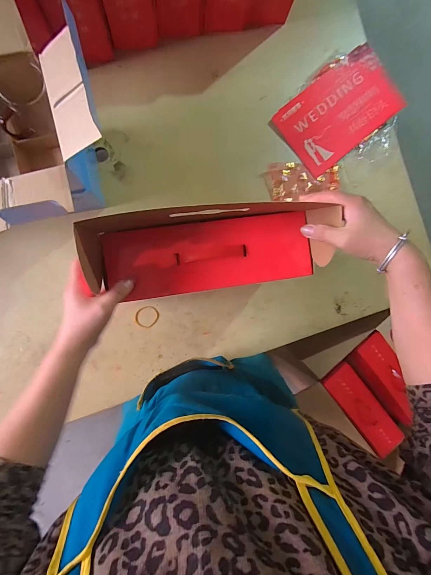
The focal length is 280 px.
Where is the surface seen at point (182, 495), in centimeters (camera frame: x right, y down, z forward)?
(-2.6, 16.0, 21.3)

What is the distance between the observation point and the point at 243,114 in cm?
73.2

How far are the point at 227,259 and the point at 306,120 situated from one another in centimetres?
54.8

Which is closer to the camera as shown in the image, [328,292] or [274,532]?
[274,532]

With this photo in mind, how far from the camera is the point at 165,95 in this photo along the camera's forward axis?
0.70 meters

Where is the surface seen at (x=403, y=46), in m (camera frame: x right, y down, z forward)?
(1.045, -1.340, 1.540)

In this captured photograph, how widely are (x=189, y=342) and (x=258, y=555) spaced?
55.2 cm

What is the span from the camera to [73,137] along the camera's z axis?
0.46 m

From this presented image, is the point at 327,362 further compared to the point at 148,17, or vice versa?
the point at 327,362

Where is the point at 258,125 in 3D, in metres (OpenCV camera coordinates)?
(0.114, -0.426, 0.729)

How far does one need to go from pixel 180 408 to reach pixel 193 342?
0.45 meters

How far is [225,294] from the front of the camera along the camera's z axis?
0.72 meters

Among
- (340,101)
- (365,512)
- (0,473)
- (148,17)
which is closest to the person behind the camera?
(365,512)

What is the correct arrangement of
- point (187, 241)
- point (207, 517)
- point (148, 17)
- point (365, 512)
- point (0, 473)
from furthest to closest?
point (148, 17), point (187, 241), point (0, 473), point (365, 512), point (207, 517)

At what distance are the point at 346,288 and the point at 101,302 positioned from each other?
0.66 metres

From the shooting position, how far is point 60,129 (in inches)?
18.50

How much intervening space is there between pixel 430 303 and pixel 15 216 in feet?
1.90

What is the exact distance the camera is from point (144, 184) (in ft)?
2.31

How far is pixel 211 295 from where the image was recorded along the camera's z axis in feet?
2.36

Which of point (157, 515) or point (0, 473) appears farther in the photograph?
point (0, 473)

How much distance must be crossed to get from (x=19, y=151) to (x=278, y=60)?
0.70 metres

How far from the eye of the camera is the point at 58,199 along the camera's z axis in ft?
1.45

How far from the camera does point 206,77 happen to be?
727 mm
